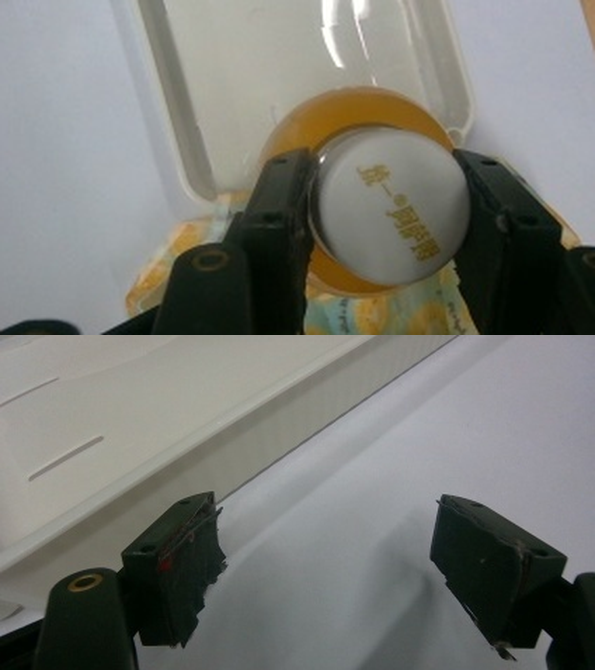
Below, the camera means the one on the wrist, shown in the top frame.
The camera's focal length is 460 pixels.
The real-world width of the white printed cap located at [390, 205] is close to 3.2 centimetres.
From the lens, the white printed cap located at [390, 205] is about 9.3 centimetres away.
